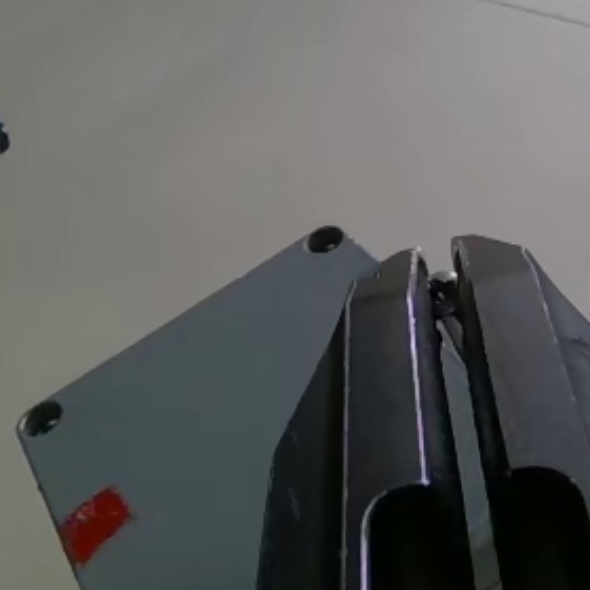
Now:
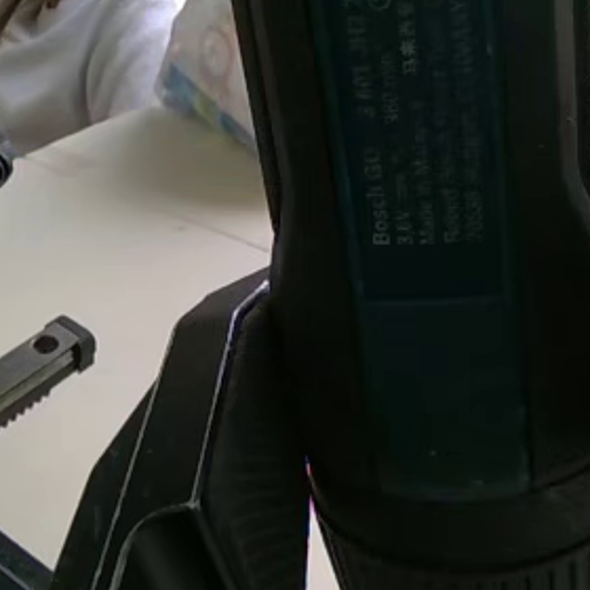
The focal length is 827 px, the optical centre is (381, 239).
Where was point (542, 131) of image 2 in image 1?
moved
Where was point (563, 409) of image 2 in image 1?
moved
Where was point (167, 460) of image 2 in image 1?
on the gripper
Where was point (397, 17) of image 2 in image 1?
moved
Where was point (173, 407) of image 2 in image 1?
on the gripper
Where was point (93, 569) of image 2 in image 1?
on the gripper
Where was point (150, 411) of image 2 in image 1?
on the gripper
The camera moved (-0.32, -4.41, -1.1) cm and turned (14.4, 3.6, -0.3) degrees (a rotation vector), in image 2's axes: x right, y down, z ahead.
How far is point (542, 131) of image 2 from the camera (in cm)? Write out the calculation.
In image 1: it moved, so can't triangulate
Depth by eye ~ 6.8 cm
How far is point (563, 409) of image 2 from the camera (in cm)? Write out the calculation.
In image 1: it moved, so can't triangulate
Depth by eye ~ 7.8 cm
